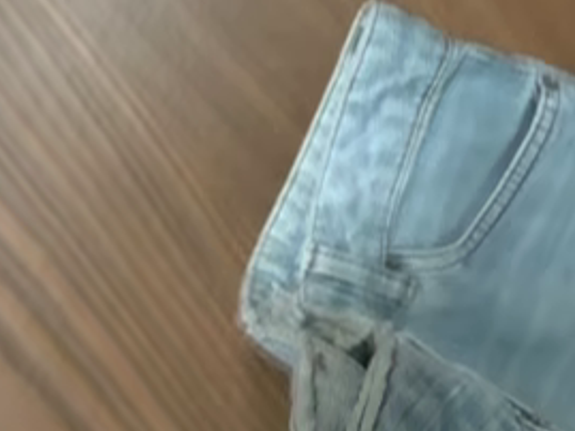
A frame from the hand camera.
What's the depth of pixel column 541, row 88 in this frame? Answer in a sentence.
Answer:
Pixel column 541, row 88 appears at a camera distance of 332mm.
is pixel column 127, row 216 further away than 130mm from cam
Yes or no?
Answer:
yes
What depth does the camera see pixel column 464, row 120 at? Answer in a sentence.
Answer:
Along the camera's viewing axis, pixel column 464, row 120 is 325mm out.
